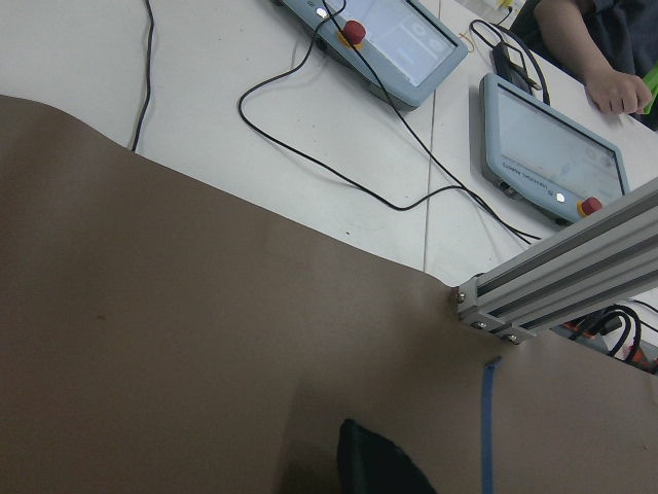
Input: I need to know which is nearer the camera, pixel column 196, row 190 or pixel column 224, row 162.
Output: Pixel column 196, row 190, I think.
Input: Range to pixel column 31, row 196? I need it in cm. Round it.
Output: 28 cm, roughly.
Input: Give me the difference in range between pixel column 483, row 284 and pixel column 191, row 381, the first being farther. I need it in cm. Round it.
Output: 10 cm.
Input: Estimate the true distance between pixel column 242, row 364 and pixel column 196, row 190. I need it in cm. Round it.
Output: Looks like 13 cm.
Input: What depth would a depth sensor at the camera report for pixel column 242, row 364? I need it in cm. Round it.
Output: 30 cm.
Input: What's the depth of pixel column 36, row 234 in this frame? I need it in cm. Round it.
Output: That's 28 cm.
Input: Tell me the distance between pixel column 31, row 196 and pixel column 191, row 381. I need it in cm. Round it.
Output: About 15 cm.
